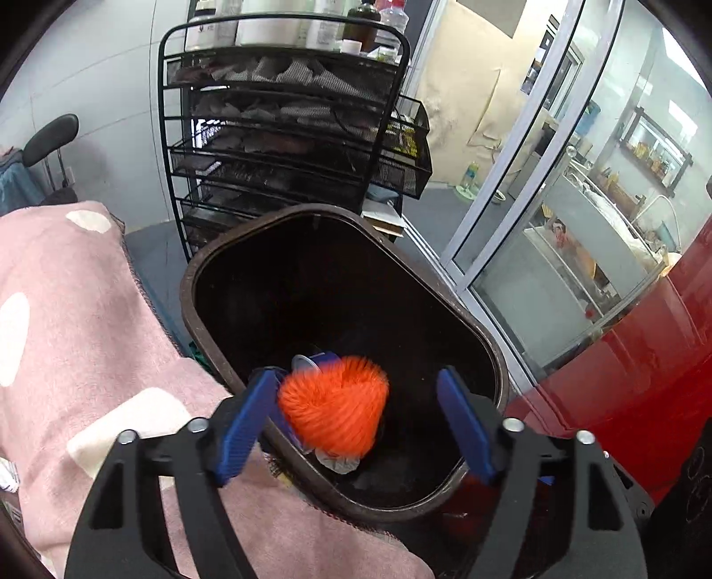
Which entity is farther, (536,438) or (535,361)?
(535,361)

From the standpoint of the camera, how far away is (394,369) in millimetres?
376

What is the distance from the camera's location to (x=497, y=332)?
1030mm

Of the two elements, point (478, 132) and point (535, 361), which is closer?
point (535, 361)

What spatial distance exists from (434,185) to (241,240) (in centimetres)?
177.5

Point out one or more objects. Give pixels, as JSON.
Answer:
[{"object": "glass door", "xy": [556, 201]}, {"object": "black wire rack", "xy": [289, 129]}, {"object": "pink dotted blanket", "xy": [67, 312]}, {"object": "orange foam net", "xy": [333, 408]}, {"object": "dark brown trash bin", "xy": [445, 285]}]

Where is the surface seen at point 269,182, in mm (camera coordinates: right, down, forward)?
(-181, -240, 508)

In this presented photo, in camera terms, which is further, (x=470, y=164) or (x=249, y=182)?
(x=470, y=164)

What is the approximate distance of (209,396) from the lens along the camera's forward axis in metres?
0.106

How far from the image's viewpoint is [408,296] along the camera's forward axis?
291 mm

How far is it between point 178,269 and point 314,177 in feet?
2.488

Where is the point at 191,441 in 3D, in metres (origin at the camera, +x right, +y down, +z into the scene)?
(-0.049, 0.042, 0.062)

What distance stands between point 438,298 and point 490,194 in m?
0.856

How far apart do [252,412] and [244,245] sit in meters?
0.207

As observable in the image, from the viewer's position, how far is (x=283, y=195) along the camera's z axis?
50.8 centimetres

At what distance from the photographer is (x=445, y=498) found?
14.8cm

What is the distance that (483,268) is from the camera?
3.348ft

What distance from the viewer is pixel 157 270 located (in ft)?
2.901
